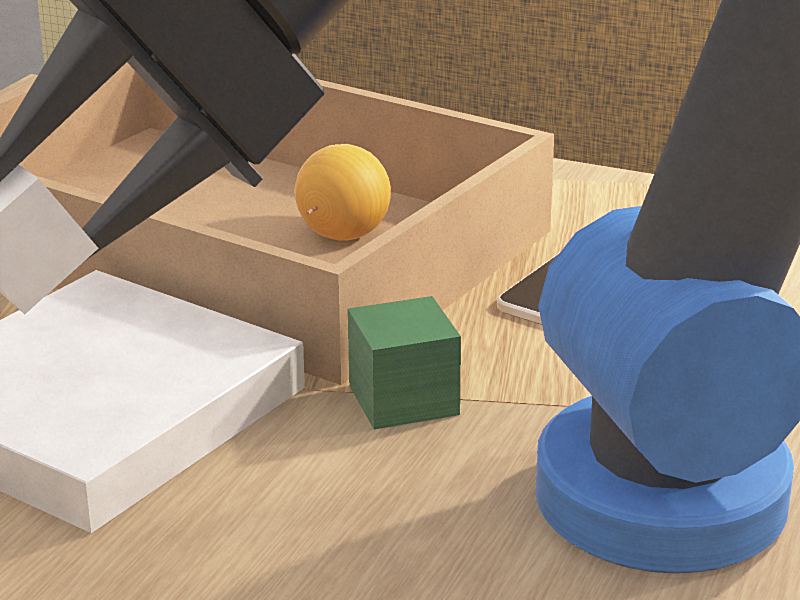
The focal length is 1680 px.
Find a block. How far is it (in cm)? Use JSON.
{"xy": [404, 362], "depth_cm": 95.9}
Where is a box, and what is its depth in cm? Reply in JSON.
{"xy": [126, 393], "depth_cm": 94.8}
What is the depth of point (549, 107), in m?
1.594
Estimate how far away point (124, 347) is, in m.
0.995
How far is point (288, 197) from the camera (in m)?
1.258
